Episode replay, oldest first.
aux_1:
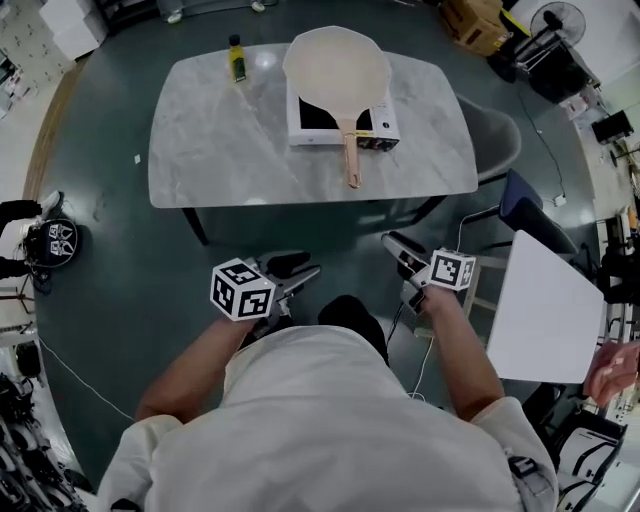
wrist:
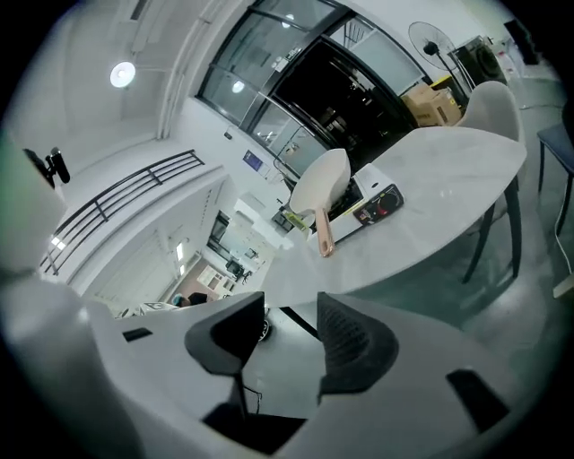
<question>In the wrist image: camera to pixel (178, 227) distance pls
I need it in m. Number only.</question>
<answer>3.10</answer>
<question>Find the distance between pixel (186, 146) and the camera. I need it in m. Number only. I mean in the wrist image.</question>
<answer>2.91</answer>
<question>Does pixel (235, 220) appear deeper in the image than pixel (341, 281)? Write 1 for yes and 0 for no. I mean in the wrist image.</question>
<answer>1</answer>
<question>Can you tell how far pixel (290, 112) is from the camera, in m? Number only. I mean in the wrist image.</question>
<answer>2.19</answer>
